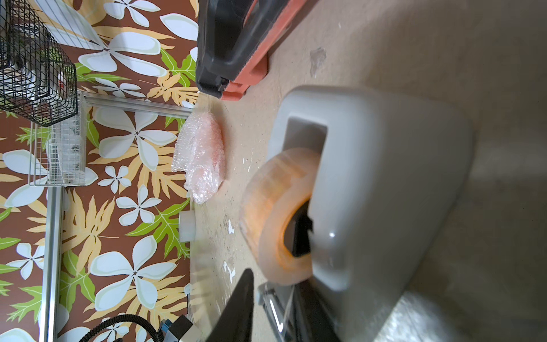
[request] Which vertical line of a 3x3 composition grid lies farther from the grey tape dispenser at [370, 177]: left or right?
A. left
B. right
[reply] A
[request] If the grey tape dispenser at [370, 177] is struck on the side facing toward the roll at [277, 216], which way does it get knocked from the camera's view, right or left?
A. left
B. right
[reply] B
